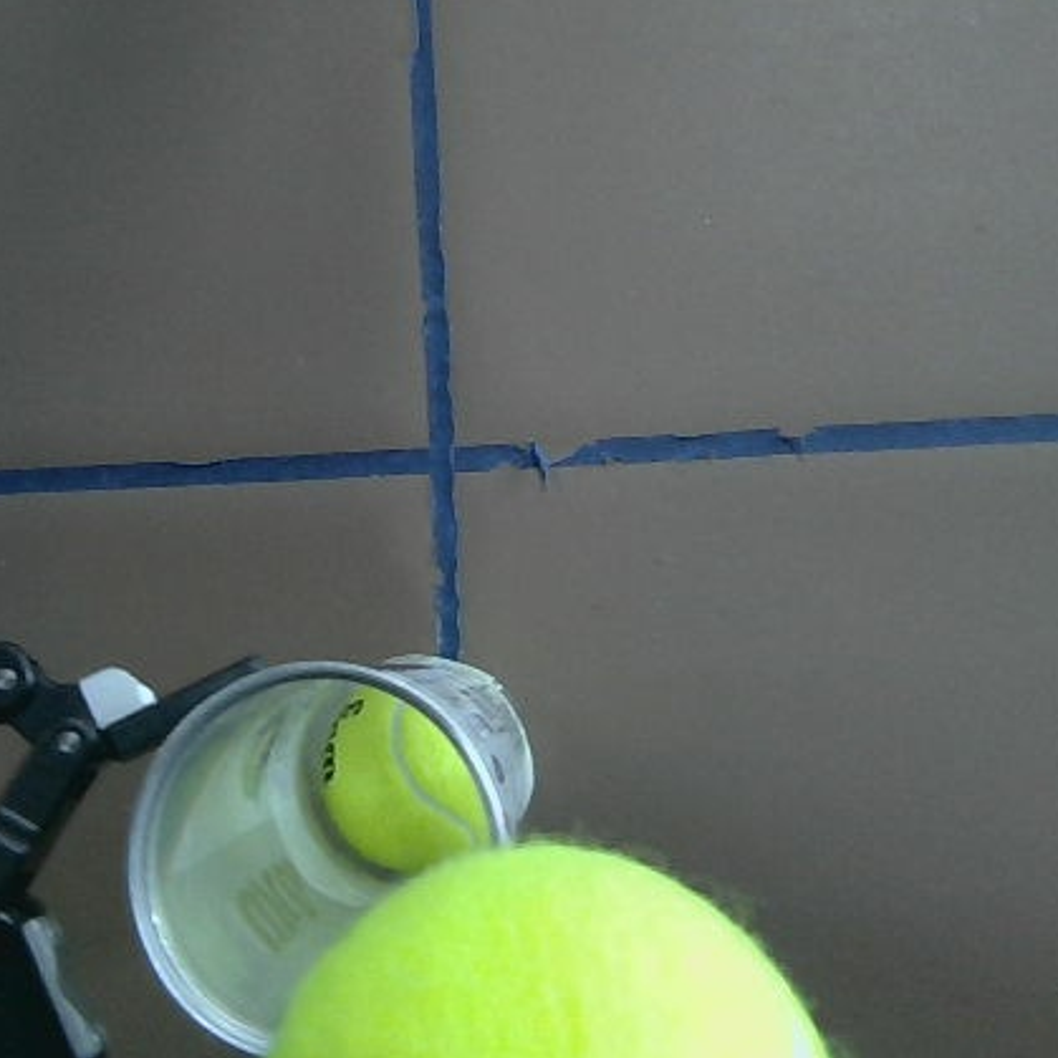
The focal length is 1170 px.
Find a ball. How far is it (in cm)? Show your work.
Pixel: (534, 980)
Edge pixels: (304, 980), (786, 980)
Size in the image = 786 - 304 = 482 px
Real size ≈ 6.5 cm
Depth = focal length × real size / size in the image = 1170 × 6.5 / 482 = 15.8 cm
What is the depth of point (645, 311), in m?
0.44
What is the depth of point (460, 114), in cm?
45.7
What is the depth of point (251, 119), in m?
0.47
